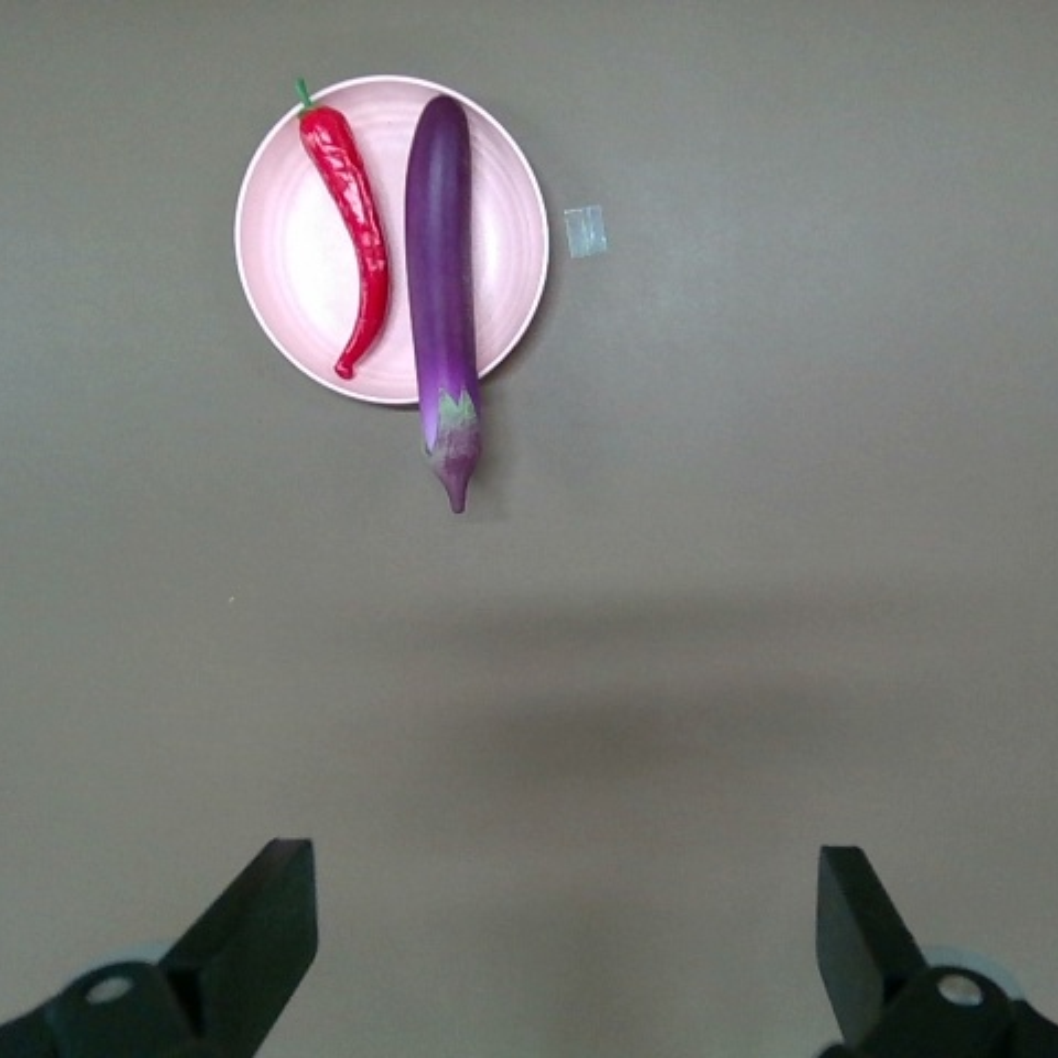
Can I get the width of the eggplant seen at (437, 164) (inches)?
I'd put it at 1.4 inches.
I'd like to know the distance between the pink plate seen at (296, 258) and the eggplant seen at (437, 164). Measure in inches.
Straight line: 4.7 inches.
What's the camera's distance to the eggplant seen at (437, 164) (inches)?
Roughly 19.9 inches.
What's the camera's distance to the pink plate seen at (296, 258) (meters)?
Close to 0.553 meters.
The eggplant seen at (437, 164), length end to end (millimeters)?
close to 240 millimeters
